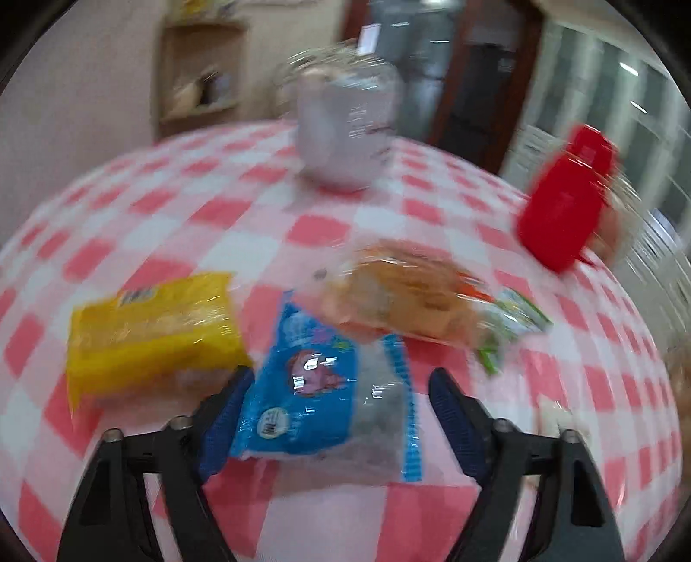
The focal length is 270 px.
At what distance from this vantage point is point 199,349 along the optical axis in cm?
10.5

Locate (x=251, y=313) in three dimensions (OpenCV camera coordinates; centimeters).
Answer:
(-5.8, 1.0, 16.7)

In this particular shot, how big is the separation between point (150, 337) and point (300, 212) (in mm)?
201

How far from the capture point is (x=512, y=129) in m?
1.411

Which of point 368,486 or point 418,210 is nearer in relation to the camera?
point 368,486

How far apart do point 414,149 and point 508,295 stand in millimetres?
536

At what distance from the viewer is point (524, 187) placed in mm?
1491

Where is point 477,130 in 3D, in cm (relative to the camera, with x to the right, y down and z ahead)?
(115.2, -141.8, 170.9)

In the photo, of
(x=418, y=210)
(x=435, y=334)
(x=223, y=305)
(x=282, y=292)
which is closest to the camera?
(x=223, y=305)

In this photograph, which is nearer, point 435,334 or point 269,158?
point 435,334

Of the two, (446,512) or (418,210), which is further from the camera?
(418,210)

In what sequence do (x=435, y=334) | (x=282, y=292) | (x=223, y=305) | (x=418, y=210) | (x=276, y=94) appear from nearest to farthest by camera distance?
(x=223, y=305)
(x=435, y=334)
(x=282, y=292)
(x=418, y=210)
(x=276, y=94)

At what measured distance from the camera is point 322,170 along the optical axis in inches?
11.14

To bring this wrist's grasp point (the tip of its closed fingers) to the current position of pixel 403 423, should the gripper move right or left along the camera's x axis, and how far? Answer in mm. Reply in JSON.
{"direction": "right", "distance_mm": 29}

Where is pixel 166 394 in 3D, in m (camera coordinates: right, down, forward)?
(-0.097, 0.053, 0.118)

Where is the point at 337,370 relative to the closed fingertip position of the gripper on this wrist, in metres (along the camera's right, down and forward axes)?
(-0.001, -0.006, -0.026)

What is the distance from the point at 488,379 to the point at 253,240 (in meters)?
0.217

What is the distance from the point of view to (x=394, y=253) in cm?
16.2

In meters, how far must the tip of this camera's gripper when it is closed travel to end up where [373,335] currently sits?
0.048

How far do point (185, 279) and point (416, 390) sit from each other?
14.7cm

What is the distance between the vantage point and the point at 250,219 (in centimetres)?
24.1

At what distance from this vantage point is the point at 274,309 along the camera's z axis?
0.568 feet

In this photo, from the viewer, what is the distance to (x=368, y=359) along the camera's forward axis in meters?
0.116

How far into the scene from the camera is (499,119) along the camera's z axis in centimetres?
147.7

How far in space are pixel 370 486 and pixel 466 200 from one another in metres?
0.426

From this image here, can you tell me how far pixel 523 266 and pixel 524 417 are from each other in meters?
0.216

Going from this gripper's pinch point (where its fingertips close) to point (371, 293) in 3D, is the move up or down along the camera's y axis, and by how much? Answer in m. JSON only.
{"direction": "up", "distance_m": 0.037}
